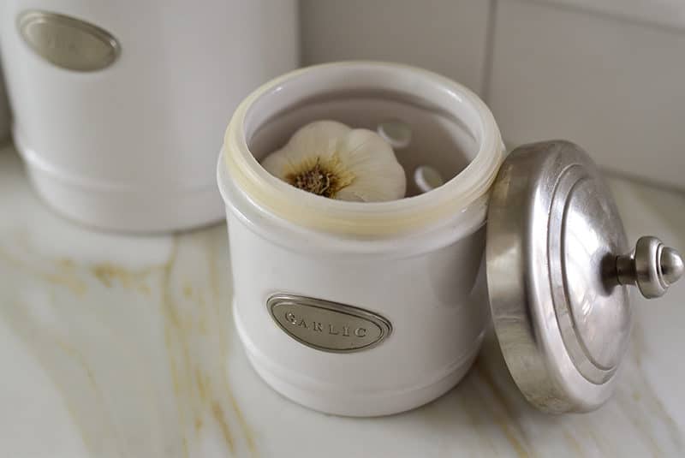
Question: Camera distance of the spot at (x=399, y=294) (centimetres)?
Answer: 55.8 cm

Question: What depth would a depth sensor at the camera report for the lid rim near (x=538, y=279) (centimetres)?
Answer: 54.1 cm

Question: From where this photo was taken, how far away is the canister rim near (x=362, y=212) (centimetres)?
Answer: 54.1 cm

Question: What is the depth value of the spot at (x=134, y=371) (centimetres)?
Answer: 62.2 cm

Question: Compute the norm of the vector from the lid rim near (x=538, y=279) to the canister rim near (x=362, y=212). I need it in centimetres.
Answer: 7.3 cm

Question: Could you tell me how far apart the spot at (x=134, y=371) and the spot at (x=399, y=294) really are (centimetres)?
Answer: 13.7 cm

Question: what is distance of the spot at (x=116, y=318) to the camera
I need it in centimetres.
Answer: 64.9 cm

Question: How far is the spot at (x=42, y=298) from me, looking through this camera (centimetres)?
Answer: 65.9 cm

